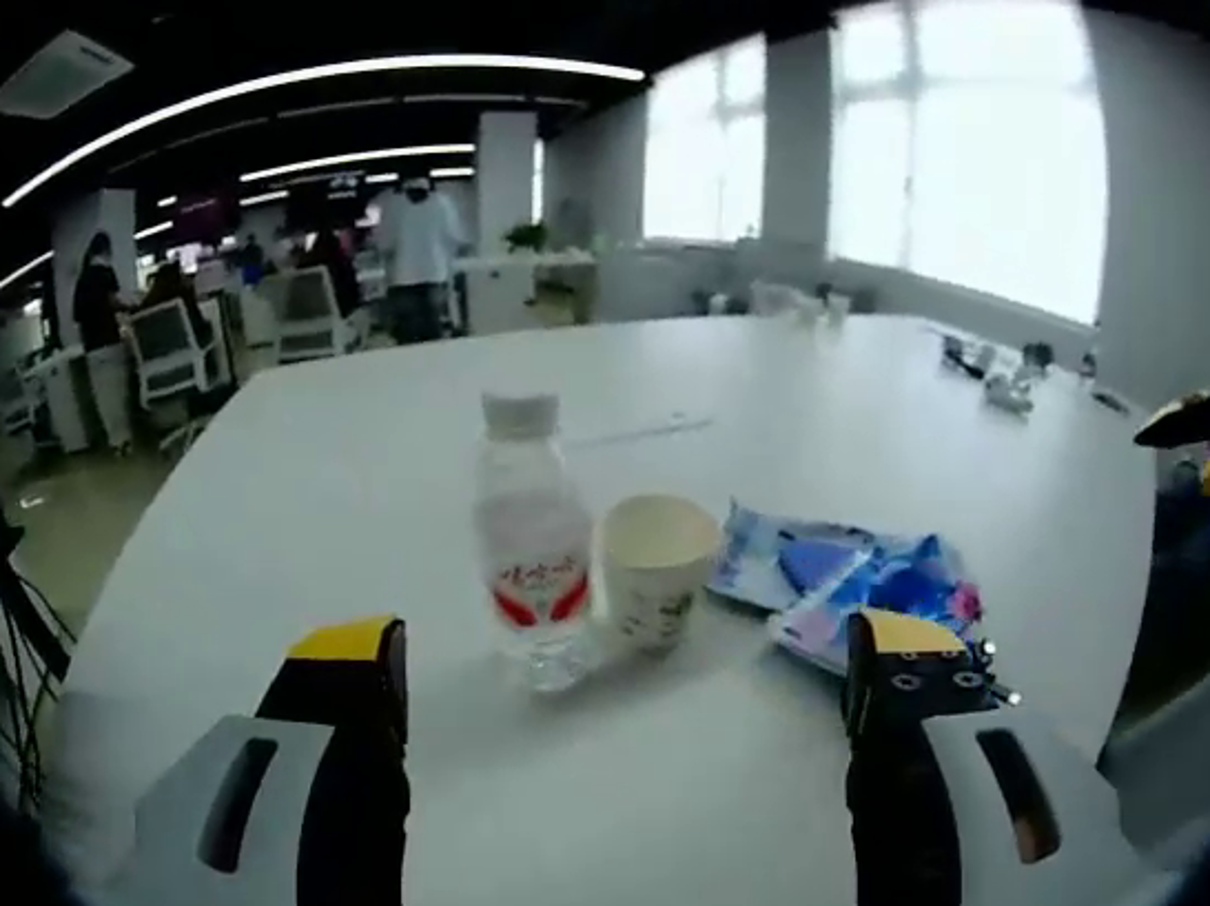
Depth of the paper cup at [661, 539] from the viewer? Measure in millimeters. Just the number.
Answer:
264
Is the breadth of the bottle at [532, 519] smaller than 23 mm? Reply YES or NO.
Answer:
NO
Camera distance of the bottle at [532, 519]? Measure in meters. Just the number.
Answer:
0.193
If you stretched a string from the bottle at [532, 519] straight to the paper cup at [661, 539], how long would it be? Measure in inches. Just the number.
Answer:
3.8
